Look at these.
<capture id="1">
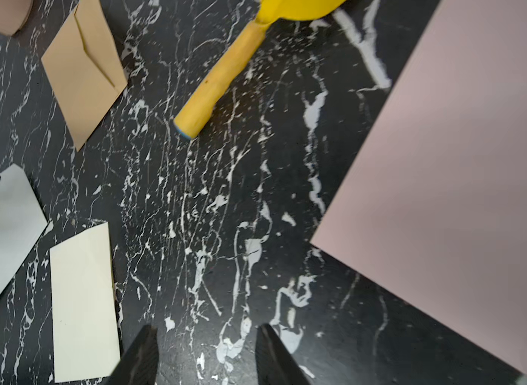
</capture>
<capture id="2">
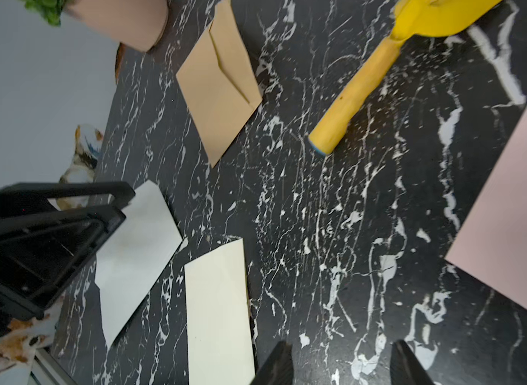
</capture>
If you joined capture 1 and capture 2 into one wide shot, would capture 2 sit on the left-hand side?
yes
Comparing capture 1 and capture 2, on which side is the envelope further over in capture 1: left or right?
left
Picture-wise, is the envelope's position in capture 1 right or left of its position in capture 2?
left
